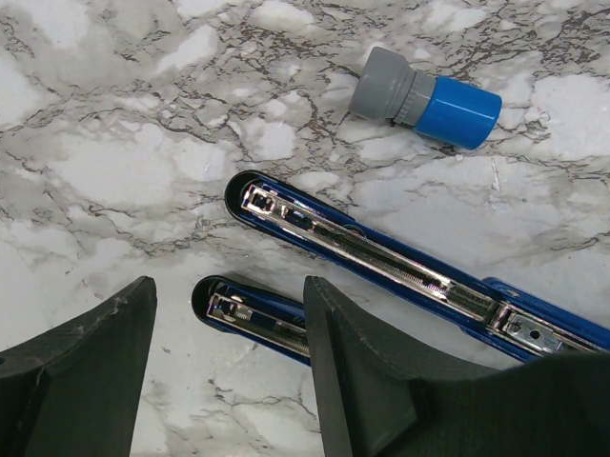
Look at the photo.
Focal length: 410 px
Prompt: How far does the hand need to go straight ahead to be even with the blue-capped cylinder at 451,109 in m?
Response: 0.08

Prompt: Which way should the end effector shift to line up with the blue-capped cylinder at 451,109, left or right?
Response: right

